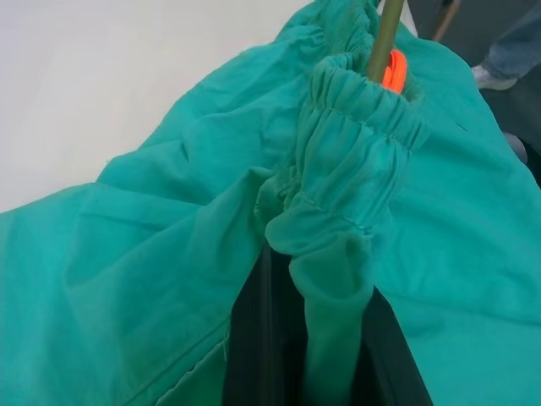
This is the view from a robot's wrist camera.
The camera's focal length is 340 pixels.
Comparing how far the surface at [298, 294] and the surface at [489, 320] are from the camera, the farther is the surface at [489, 320].
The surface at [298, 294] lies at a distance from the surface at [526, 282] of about 0.10 metres.
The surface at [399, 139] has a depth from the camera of 0.06 metres.
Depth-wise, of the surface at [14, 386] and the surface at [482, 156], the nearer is the surface at [14, 386].
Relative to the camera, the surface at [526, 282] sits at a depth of 0.11 metres.
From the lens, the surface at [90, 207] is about 0.13 metres away.
